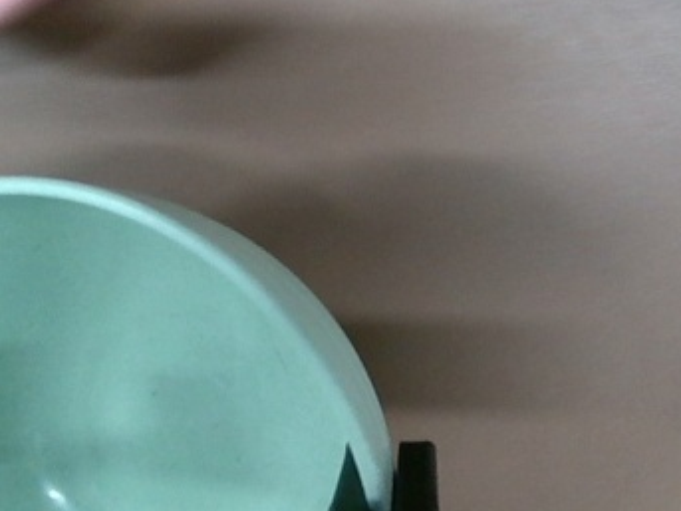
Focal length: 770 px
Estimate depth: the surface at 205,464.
206 mm.
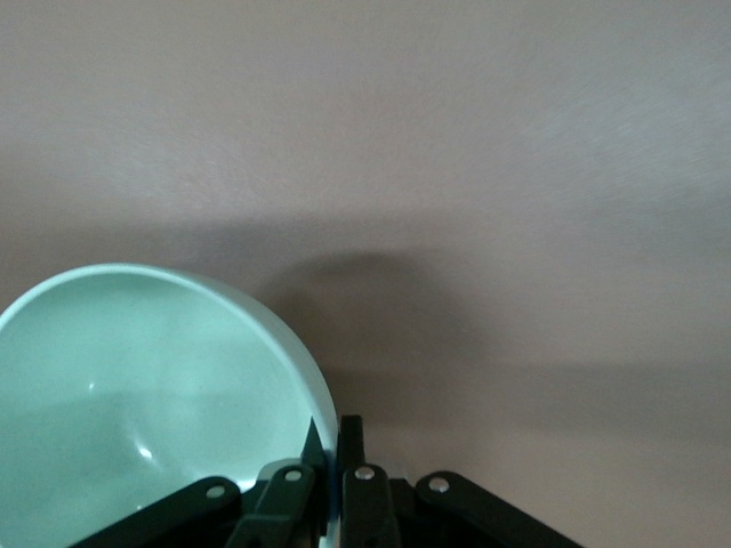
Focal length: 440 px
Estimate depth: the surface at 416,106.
191 mm.
